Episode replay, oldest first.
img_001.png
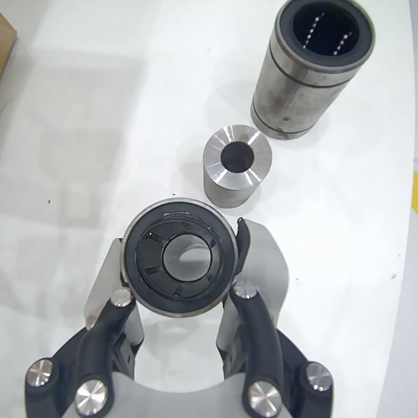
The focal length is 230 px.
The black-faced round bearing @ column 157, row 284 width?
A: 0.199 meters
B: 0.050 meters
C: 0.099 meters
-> B: 0.050 meters
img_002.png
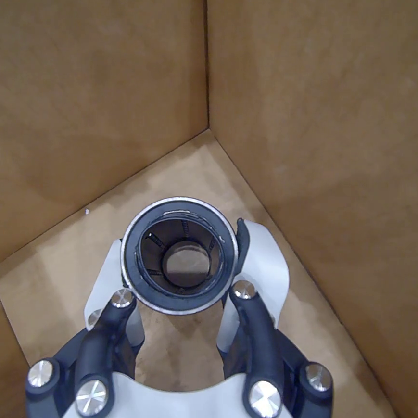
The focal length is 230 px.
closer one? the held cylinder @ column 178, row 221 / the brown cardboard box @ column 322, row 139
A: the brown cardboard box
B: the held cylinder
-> A: the brown cardboard box
